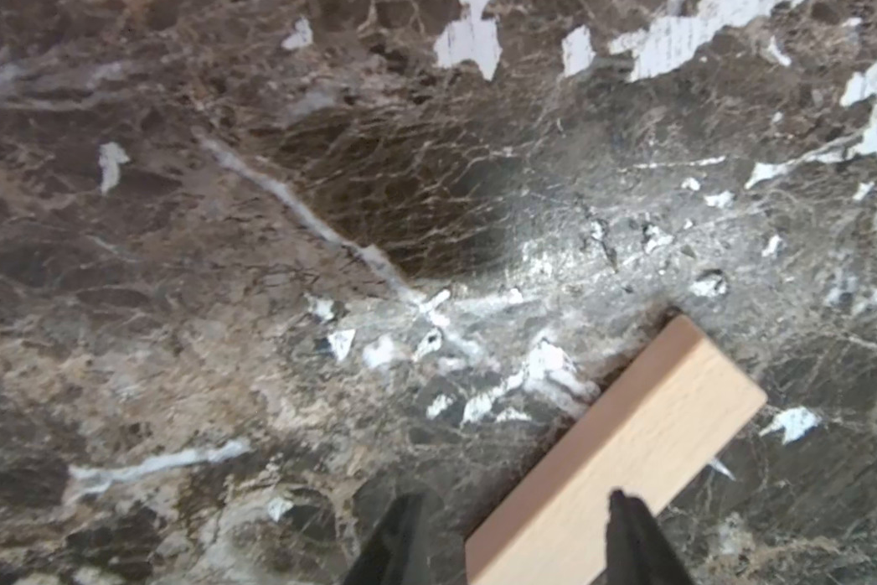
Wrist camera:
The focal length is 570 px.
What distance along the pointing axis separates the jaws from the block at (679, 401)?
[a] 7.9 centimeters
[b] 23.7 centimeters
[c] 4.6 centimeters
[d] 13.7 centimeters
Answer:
c
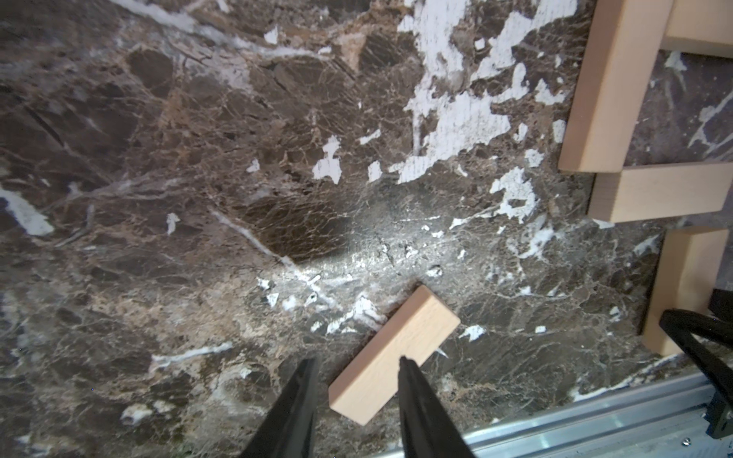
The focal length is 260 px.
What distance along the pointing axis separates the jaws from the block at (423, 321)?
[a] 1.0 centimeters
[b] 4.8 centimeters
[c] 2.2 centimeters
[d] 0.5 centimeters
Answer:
b
